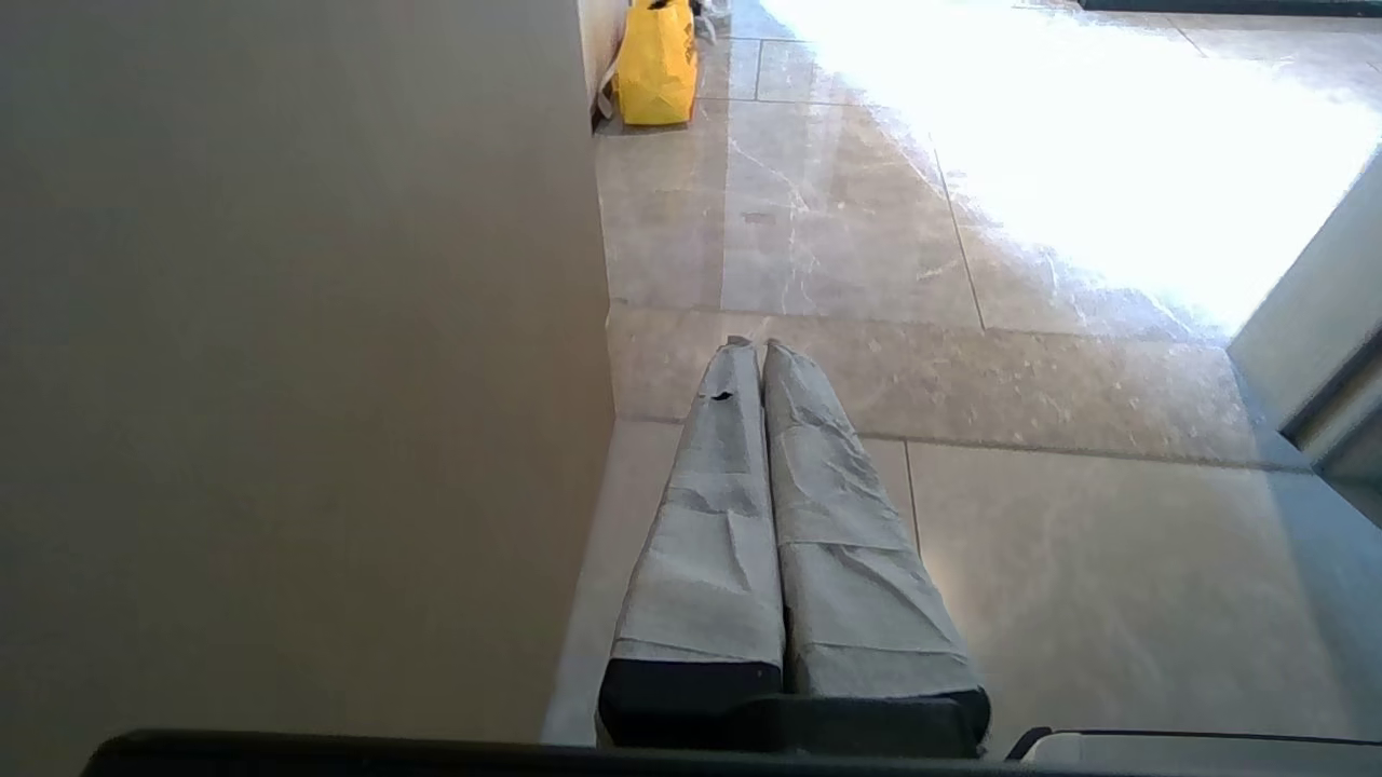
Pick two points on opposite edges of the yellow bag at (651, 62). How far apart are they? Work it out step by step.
Physical size: about 18.7 cm
Edge pixels: (617, 62), (696, 62)
Size in the image = 696 - 617 = 79 px
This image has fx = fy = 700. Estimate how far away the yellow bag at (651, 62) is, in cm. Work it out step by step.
Distance = focal length * physical size / size in the image = 700 * 18.7 / 79 = 165.7 cm
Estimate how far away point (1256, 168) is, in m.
1.539
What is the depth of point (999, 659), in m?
0.777
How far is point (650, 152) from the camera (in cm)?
157.6
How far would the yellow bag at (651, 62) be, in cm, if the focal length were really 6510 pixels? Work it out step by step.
Distance = focal length * physical size / size in the image = 6510 * 18.7 / 79 = 1541.0 cm
